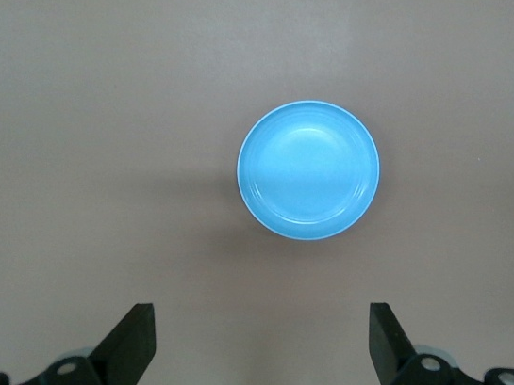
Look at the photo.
- left/right shift for the blue plate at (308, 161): Right 4.2 centimeters
- Up/down to aim the jaws at the blue plate (camera frame): Up
- TCP approach distance the blue plate: 36.4 centimeters
